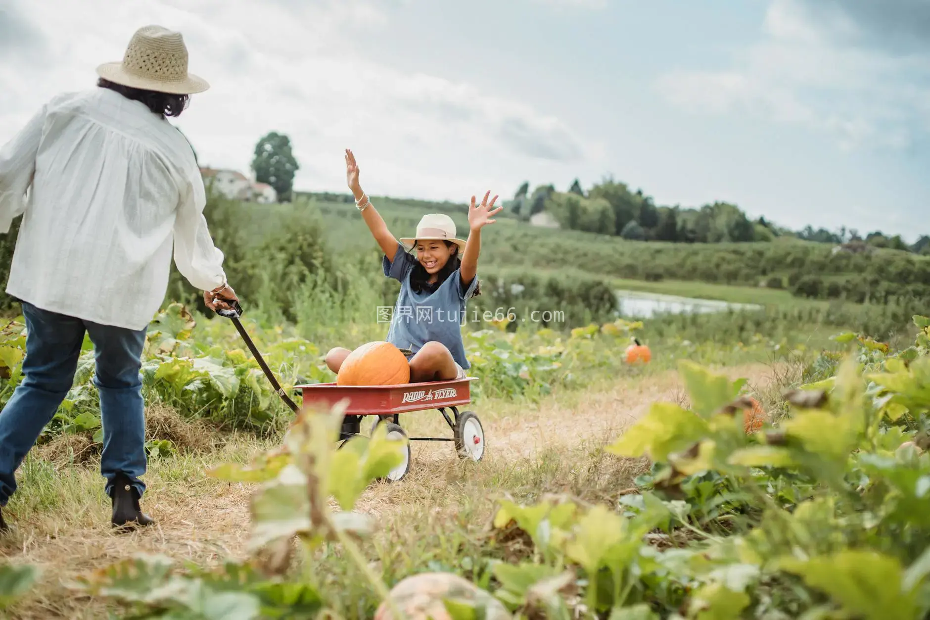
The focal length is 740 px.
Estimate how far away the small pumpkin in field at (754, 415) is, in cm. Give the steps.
Edges: (750, 397), (752, 432)
Actual span ≈ 13.0 cm
Apparent span = √((752 − 750)² + (432 − 397)²) = 35 px
Distance from the camera = focal length × actual span ÷ apparent span = 740 × 13.0 ÷ 35 = 274.9 cm
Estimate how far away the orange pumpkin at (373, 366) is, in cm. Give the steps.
Edges: (339, 368), (409, 368)
Actual span ≈ 32.4 cm
Apparent span = 409 − 339 = 70 px
Distance from the camera = focal length × actual span ÷ apparent span = 740 × 32.4 ÷ 70 = 342.5 cm
